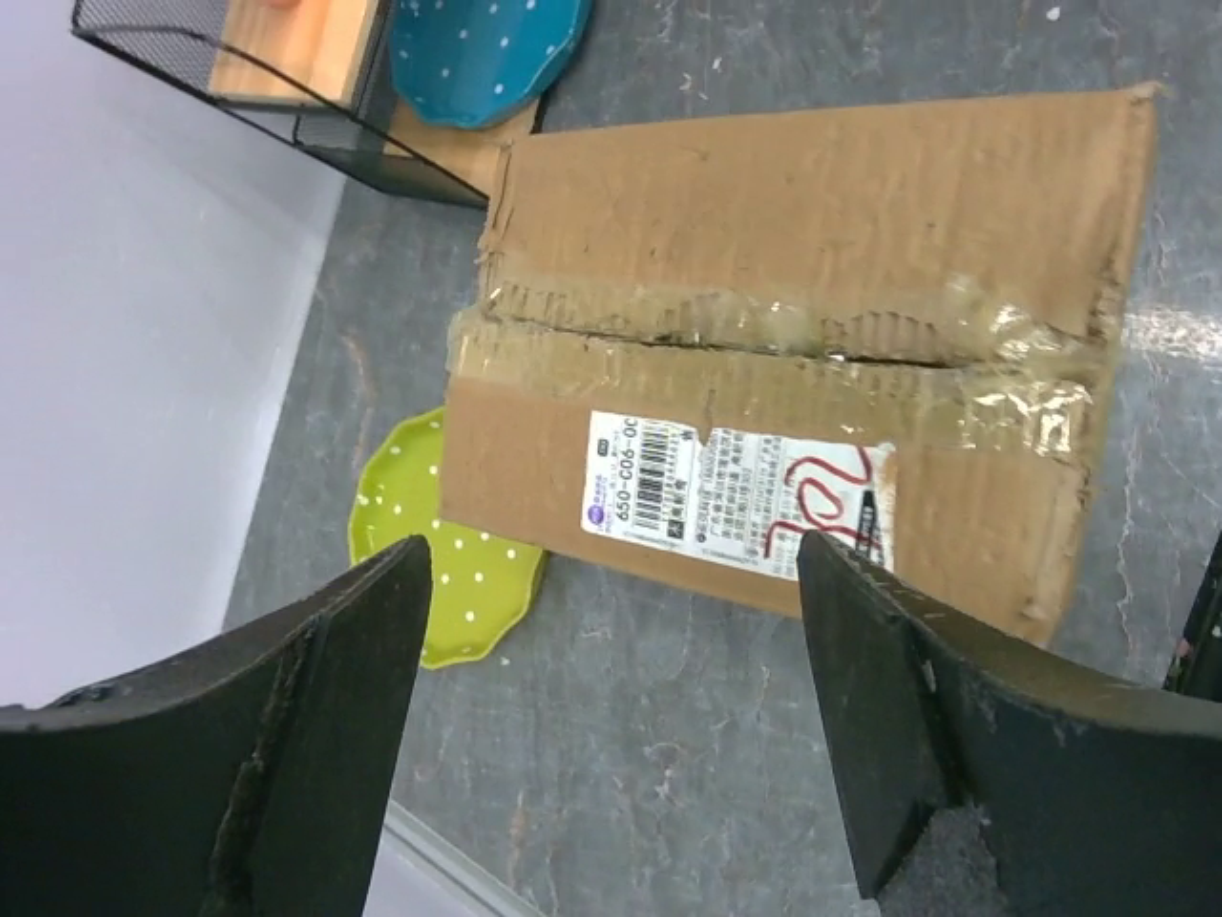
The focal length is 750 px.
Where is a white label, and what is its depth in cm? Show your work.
Location: (736, 497)
Endpoints: (587, 482), (892, 518)
Apparent size = √((892 - 587)² + (518 - 482)²) = 307 px
Actual size ≈ 12.0 cm
Distance from the camera = focal length × actual size / apparent size = 750 × 12.0 / 307 = 29.3 cm
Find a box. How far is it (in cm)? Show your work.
Location: (757, 329)
Endpoints: (482, 298), (1114, 366)
Apparent size = √((1114 - 482)² + (366 - 298)²) = 636 px
Actual size ≈ 25.1 cm
Distance from the camera = focal length × actual size / apparent size = 750 × 25.1 / 636 = 29.6 cm
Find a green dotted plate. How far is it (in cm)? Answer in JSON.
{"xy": [485, 574], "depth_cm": 56.2}
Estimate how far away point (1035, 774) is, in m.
0.064
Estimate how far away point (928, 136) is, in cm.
25.9
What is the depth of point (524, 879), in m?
0.534
